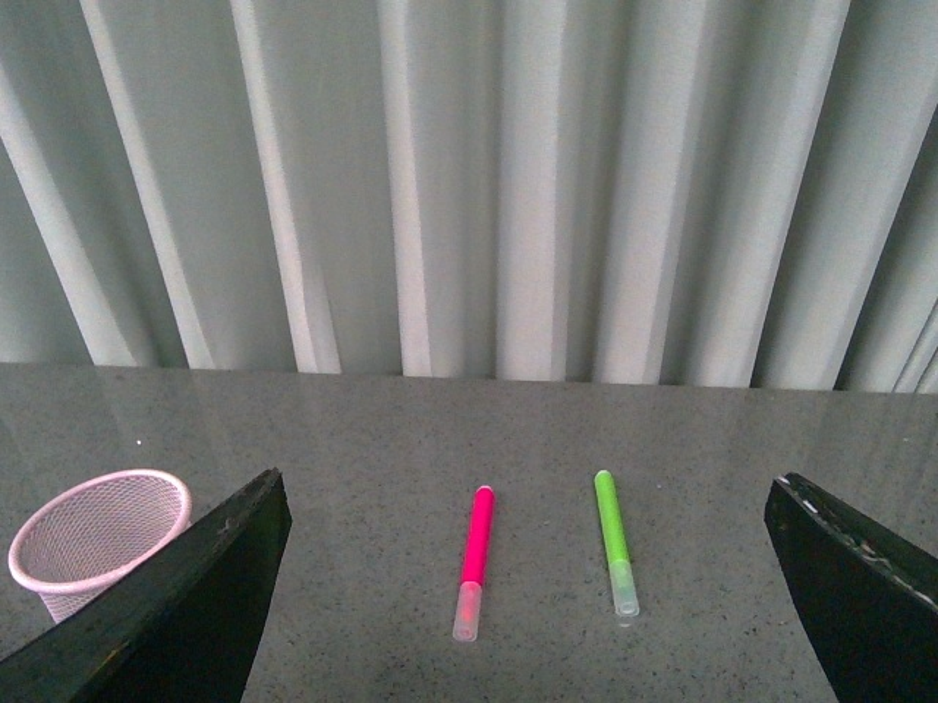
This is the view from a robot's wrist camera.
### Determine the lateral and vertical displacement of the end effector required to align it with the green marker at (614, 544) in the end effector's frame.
The gripper should go 98 mm right and 262 mm down.

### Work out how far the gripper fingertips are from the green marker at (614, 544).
Looks like 360 mm.

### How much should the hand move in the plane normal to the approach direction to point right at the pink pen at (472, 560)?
In the gripper's frame, pointing the fingers straight at the pink pen at (472, 560) calls for a shift of 7 mm left and 262 mm down.

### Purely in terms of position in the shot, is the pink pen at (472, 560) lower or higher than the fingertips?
In the shot, the pink pen at (472, 560) appears lower than the fingertips.

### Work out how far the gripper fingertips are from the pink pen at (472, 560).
Looks like 336 mm.

